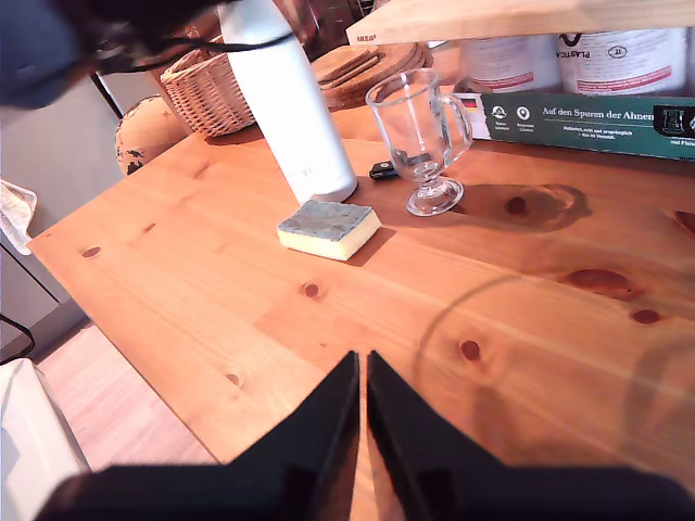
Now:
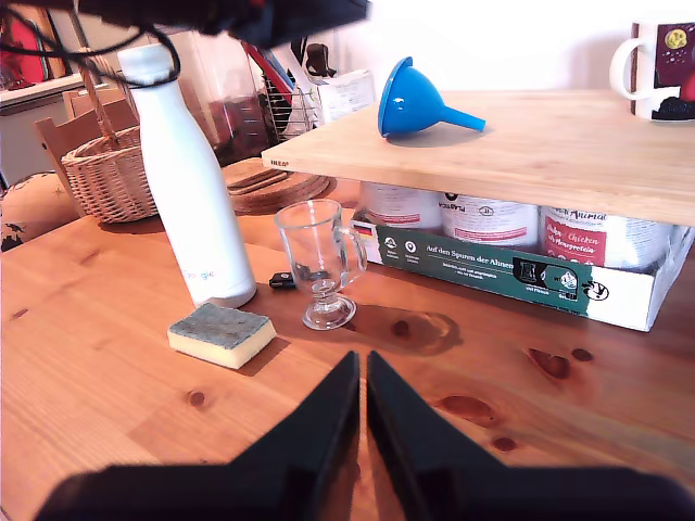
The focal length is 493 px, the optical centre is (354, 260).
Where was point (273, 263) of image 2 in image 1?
[371, 154]
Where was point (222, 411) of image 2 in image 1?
[335, 300]
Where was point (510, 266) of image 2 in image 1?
[650, 117]
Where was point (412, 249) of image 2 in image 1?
[525, 115]
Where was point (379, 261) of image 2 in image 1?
[487, 136]
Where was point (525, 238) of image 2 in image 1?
[669, 79]
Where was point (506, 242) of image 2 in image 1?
[644, 88]
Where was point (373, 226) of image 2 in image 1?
[477, 95]
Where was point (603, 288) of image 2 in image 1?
out of view
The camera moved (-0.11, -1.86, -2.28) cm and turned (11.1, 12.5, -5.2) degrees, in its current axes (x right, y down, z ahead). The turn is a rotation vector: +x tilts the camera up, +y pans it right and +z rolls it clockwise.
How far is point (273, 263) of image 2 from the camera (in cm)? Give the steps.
Same point in image 1: (371, 154)
Lens distortion: small
Without the rotation = (371, 154) rotated by (-11.1, -12.5, 5.2) degrees = (268, 248)
Disparity in y = 248 − 263 = -15 px
Pixels from centre = 248 − 260 = -12 px
Depth = (focal length × move down − pixels from centre × move ahead) ÷ disparity = (493 × (-1.86) − (-12) × (-2.28)) ÷ (-15) = (-916.98 − 27.36) ÷ (-15) = -944.34 ÷ (-15) = 63.0 cm
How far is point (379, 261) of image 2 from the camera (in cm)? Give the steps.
Same point in image 1: (487, 136)
Lens distortion: small
Without the rotation = (487, 136) rotated by (-11.1, -12.5, 5.2) degrees = (380, 244)
Disparity in y = 244 − 261 = -17 px
Pixels from centre = 244 − 260 = -16 px
Depth = (focal length × move down − pixels from centre × move ahead) ÷ disparity = (493 × (-1.86) − (-16) × (-2.28)) ÷ (-17) = (-916.98 − 36.48) ÷ (-17) = -953.46 ÷ (-17) = 56.1 cm
